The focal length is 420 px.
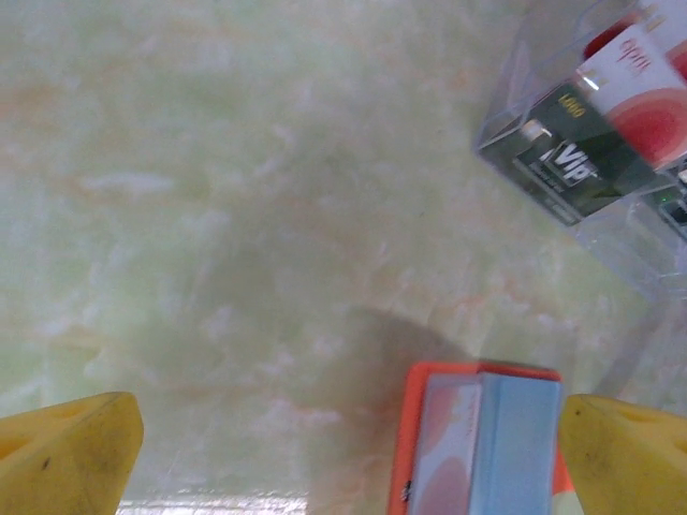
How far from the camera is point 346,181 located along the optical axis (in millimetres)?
197

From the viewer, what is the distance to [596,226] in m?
0.282

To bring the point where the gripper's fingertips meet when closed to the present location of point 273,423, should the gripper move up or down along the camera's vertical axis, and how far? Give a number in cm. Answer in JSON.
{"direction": "down", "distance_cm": 4.0}

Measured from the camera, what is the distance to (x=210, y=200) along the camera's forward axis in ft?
0.553

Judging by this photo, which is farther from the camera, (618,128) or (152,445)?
(618,128)

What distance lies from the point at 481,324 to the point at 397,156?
0.337 ft

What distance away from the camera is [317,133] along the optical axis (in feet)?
0.627

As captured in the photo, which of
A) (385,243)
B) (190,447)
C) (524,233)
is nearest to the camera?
(190,447)

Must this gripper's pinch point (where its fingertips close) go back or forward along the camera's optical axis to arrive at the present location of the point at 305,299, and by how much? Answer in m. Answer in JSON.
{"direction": "forward", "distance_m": 0.090}

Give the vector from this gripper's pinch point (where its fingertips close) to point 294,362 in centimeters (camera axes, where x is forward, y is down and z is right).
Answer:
(8.7, 1.5, -2.2)

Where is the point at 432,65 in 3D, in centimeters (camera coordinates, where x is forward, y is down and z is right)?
(22.3, -10.2, 4.7)

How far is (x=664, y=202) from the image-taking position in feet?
0.857

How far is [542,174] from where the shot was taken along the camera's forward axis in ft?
0.778

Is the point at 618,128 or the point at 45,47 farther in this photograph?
the point at 618,128

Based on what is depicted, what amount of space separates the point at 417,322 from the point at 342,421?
0.196ft

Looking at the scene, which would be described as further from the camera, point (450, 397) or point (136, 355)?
point (450, 397)

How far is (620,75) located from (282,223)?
0.582 feet

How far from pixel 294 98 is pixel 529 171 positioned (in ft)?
0.453

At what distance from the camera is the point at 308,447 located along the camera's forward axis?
18.3cm

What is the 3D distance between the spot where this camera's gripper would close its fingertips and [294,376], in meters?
0.092

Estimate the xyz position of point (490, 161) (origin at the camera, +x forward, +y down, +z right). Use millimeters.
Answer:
(238, -54, 83)

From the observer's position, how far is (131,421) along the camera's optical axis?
9.2 cm

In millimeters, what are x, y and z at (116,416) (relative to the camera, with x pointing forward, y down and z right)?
(86, 33, -47)

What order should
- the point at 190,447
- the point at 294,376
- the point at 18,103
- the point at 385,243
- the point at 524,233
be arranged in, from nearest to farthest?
the point at 18,103, the point at 190,447, the point at 294,376, the point at 385,243, the point at 524,233

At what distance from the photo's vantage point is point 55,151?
14.5cm

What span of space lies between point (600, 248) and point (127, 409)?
0.296 metres

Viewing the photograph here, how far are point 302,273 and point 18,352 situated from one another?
0.341 ft
